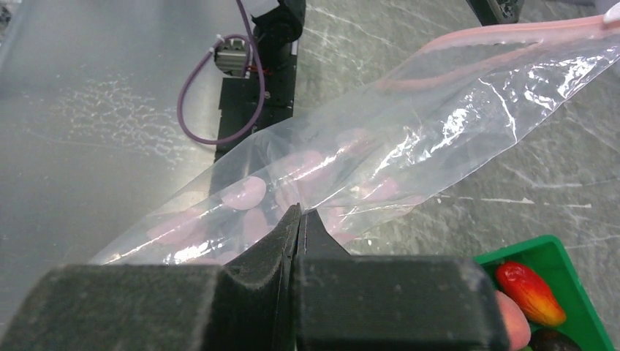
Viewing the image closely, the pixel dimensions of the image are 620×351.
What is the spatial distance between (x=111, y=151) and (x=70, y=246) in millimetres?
148

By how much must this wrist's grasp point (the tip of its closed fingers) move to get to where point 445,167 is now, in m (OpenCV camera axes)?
(0.082, -0.023, 0.037)

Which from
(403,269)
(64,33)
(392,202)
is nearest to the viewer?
(403,269)

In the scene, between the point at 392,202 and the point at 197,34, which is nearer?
the point at 392,202

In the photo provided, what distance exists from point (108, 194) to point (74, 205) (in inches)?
1.86

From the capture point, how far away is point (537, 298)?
1.448 ft

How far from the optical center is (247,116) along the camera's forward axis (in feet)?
1.753

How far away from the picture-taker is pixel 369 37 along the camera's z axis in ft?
2.081

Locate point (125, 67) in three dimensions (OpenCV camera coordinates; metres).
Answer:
(-0.329, -0.184, 0.543)

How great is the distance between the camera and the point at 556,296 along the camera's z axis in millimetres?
472

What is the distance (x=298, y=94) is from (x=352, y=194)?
421 mm

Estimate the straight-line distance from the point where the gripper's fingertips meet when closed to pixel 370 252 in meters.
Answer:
0.364

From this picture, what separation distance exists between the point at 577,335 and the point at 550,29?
0.474 m

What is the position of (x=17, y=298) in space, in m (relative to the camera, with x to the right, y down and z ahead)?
(-0.389, 0.162, 0.409)

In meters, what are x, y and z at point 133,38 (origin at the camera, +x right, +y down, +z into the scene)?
(-0.328, -0.244, 0.565)

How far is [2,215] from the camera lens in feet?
1.449

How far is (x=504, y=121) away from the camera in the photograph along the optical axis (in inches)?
7.44

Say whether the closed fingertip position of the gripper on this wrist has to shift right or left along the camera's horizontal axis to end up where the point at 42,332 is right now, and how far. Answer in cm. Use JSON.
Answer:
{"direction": "left", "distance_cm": 2.0}

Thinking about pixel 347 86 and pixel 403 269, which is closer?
pixel 403 269

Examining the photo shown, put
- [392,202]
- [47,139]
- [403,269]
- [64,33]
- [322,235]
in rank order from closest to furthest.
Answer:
1. [403,269]
2. [322,235]
3. [392,202]
4. [47,139]
5. [64,33]

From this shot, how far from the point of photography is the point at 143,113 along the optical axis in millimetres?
517

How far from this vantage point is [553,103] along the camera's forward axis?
0.612 feet

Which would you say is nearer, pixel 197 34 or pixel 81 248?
pixel 81 248

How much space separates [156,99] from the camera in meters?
0.529

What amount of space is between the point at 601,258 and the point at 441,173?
0.551 meters

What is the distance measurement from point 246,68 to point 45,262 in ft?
1.369

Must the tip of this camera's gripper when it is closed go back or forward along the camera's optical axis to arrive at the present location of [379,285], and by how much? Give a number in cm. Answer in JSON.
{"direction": "back", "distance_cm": 11.7}
